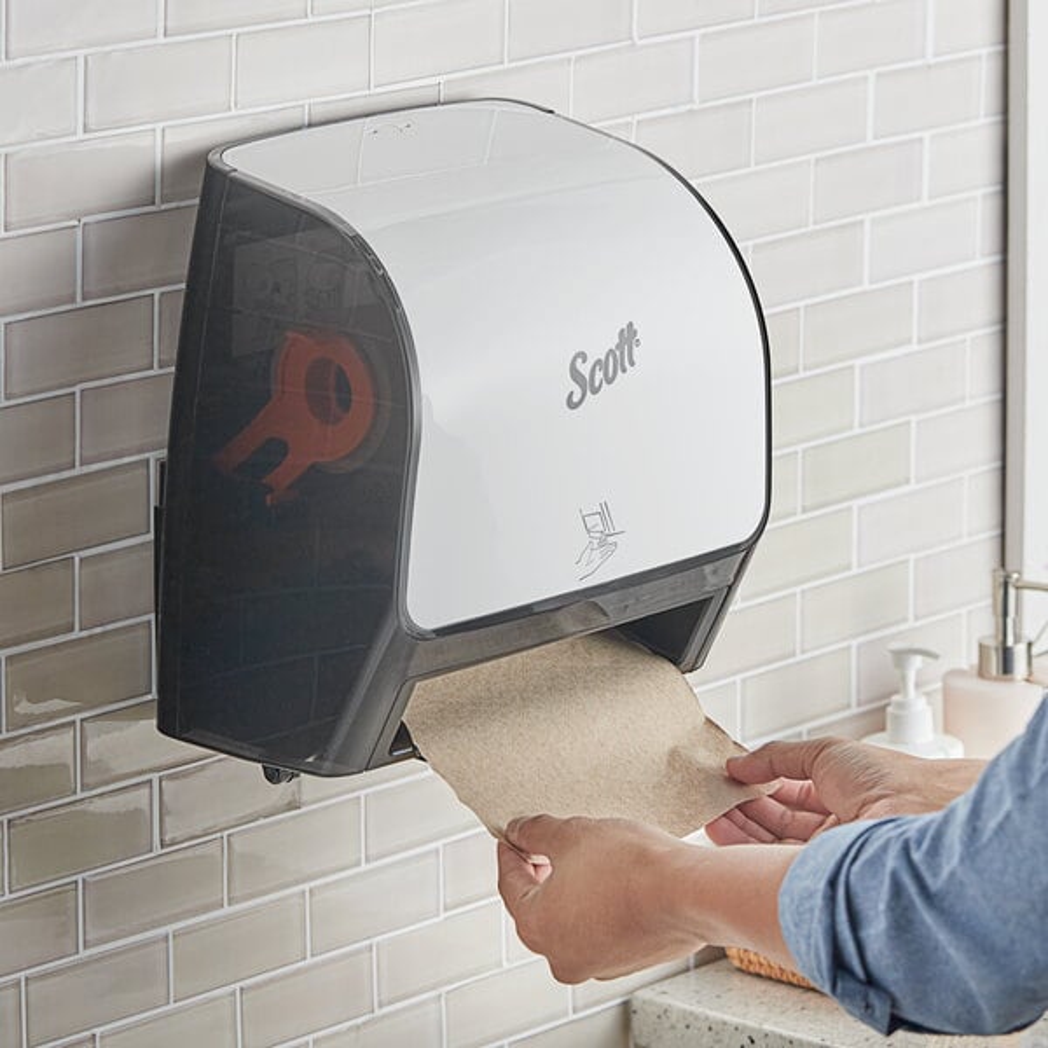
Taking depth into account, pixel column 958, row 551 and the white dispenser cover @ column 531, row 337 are 0.79 m apart.
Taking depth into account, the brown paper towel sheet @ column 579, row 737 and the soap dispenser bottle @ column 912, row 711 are 0.49 m apart.
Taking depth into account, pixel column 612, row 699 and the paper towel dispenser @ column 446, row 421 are 0.26 m apart.
